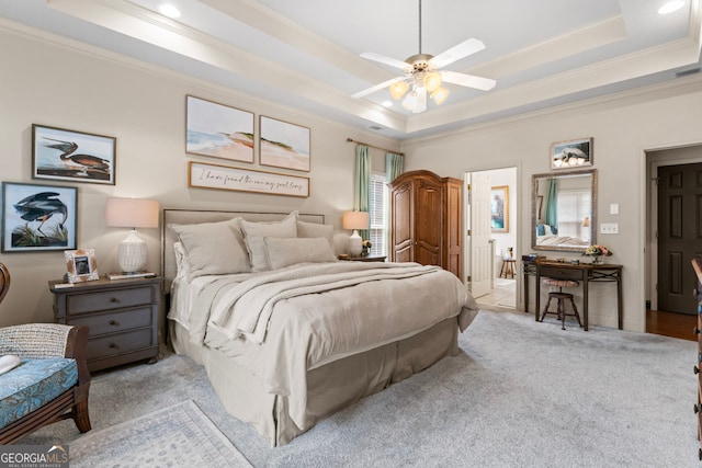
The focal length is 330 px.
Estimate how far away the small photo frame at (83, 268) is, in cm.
272.1
